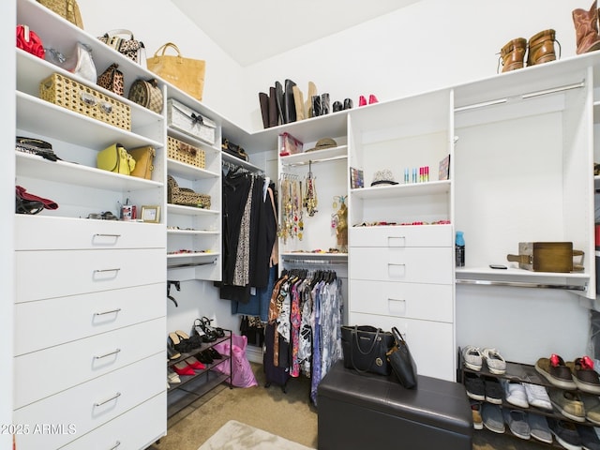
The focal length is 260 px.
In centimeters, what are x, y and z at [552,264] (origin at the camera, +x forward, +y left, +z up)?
(148, -145, -23)

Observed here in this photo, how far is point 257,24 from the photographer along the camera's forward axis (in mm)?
2383

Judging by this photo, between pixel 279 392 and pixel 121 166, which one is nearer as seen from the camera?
pixel 121 166

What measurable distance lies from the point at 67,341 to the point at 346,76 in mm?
2727

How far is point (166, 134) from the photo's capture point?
164cm

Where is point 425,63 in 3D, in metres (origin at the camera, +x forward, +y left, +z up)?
(2.12, -1.03, 1.33)

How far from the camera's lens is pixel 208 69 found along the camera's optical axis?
8.24 feet

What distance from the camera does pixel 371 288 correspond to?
183 centimetres

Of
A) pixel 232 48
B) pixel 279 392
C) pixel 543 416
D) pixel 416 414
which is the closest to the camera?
pixel 416 414

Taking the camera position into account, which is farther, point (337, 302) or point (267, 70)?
point (267, 70)

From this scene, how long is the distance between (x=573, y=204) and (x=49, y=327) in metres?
2.83

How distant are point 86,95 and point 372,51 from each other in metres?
2.21

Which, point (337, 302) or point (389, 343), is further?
point (337, 302)

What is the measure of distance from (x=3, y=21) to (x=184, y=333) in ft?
6.73

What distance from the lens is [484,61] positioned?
76.4 inches

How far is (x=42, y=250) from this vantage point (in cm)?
106

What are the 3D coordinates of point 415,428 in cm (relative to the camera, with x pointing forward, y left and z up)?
(128, -58, -101)

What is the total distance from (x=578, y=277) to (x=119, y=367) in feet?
8.22

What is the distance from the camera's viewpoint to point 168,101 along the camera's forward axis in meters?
1.75

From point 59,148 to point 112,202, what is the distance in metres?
0.39

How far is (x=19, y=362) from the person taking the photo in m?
0.98

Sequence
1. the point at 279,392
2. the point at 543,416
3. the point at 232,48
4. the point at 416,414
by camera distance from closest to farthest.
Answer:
the point at 416,414 < the point at 543,416 < the point at 279,392 < the point at 232,48

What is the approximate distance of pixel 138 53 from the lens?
153 centimetres
